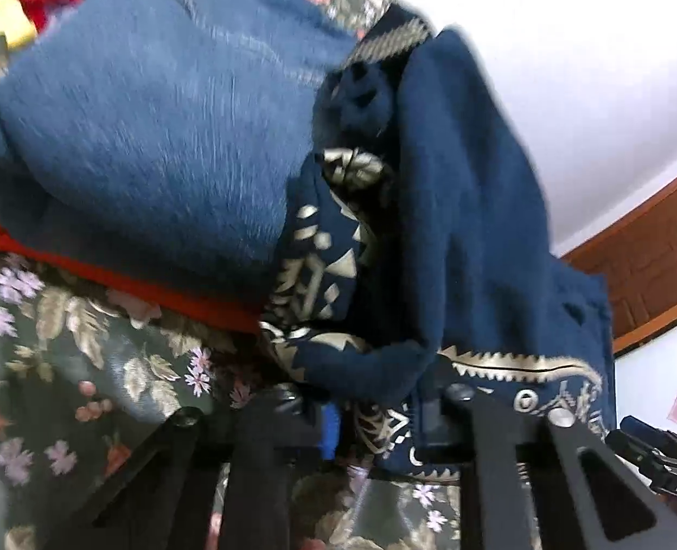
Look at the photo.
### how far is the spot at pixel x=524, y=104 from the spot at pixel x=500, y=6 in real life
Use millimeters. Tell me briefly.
Roughly 477 millimetres in a straight line.

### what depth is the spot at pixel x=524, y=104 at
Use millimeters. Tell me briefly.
Roughly 1163 millimetres.

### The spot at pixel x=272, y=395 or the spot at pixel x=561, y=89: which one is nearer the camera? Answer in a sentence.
The spot at pixel x=272, y=395 is closer.

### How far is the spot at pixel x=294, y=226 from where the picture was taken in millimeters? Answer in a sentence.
Its depth is about 96 millimetres.

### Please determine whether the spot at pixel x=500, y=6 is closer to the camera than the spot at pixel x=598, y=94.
Yep.

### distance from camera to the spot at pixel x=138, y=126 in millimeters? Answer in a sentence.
That's 70 millimetres.

